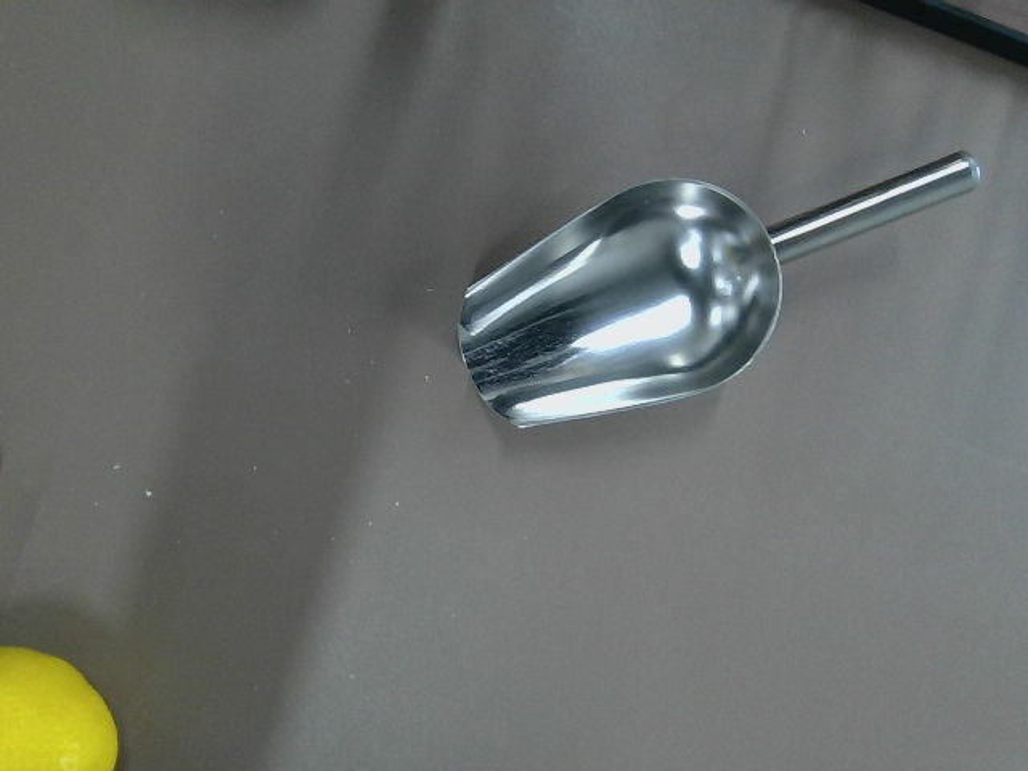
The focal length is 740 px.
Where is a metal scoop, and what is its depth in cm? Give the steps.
Position in the image: (627, 307)
Opposite edges: (674, 180), (763, 344)
Span in pixels = √((763 − 674)² + (344 − 180)²) = 187 px
Actual span ≈ 8.3 cm
Depth = focal length × actual span ÷ span in pixels = 740 × 8.3 ÷ 187 = 32.8 cm
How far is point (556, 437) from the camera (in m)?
0.364
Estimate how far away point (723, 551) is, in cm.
36.8
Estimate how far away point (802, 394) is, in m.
0.369
